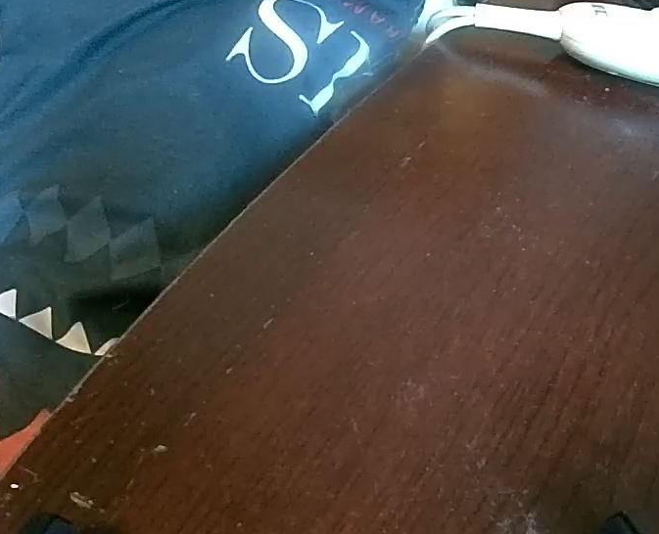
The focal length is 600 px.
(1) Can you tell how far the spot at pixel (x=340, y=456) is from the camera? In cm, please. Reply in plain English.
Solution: It's about 14.5cm away.
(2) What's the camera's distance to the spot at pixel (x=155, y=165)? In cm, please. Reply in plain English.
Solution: I'd estimate 31.5cm.
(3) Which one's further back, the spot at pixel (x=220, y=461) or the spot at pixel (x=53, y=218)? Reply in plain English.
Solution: It would be the spot at pixel (x=53, y=218).
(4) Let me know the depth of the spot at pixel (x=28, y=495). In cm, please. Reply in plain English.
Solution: Approximately 14.0cm.
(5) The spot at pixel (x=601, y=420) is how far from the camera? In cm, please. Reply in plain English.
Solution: The spot at pixel (x=601, y=420) sits about 14.5cm away.
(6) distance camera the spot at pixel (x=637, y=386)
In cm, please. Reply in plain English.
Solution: The camera is 15.2cm from the spot at pixel (x=637, y=386).
